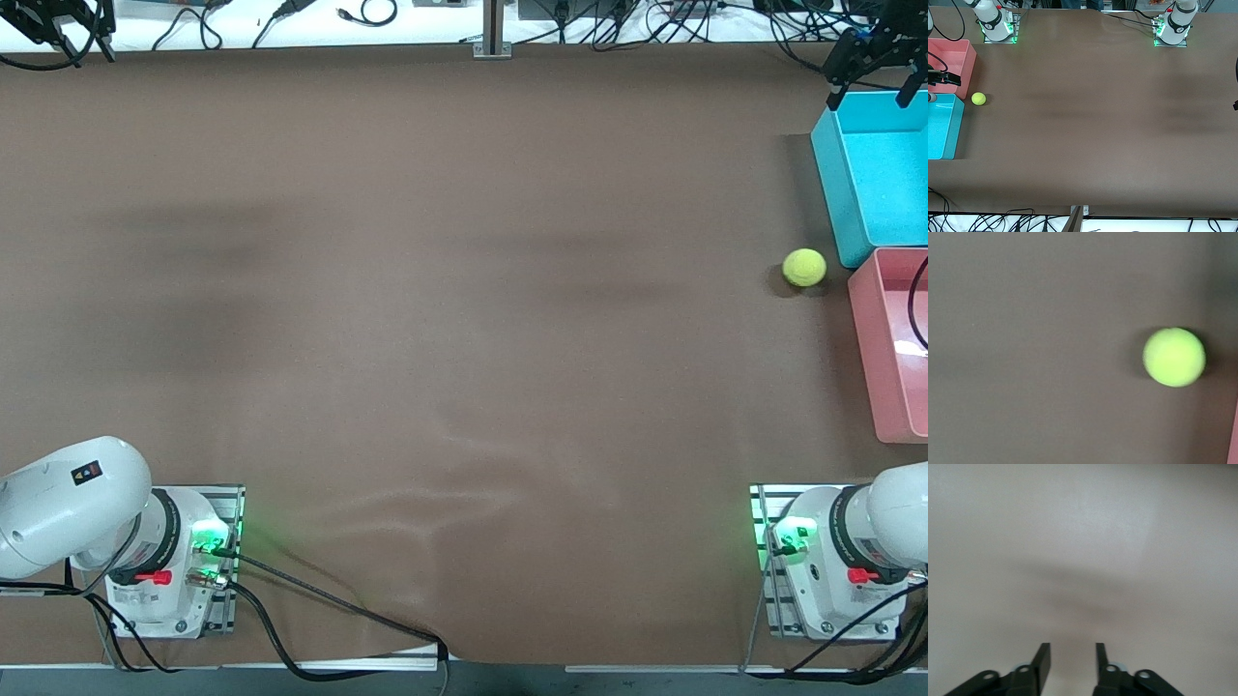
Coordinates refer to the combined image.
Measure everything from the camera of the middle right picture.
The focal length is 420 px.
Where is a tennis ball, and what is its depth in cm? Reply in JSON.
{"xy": [1173, 357], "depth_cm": 45.6}
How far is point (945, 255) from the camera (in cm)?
45.6
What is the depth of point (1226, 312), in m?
0.485
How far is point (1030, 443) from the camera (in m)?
0.545
